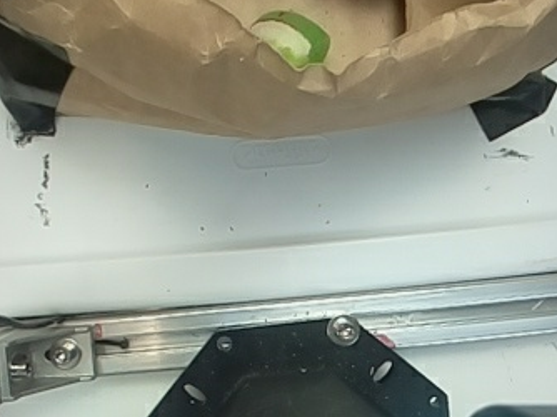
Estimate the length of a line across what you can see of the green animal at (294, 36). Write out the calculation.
Physical size ≈ 3.5 cm
Edge pixels: (269, 14), (322, 62)
Size in the image = √((322 - 269)² + (62 - 14)²) = 72 px
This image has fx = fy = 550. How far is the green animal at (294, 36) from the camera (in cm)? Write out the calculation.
Depth = focal length · physical size / size in the image = 550 · 3.5 / 72 = 26.7 cm
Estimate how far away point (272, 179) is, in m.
0.278
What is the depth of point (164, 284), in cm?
27.7
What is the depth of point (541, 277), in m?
0.276
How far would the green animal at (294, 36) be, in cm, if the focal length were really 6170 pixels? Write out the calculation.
Depth = focal length · physical size / size in the image = 6170 · 3.5 / 72 = 299.9 cm
